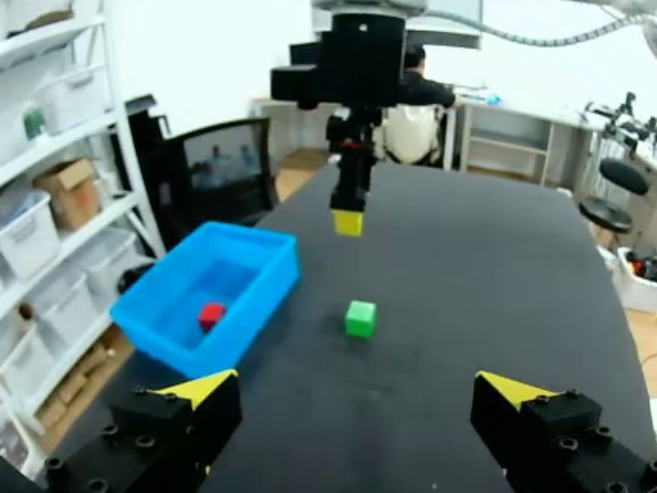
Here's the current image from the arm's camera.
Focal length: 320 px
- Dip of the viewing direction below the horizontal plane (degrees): 33 degrees
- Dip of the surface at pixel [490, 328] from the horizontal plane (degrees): 0 degrees
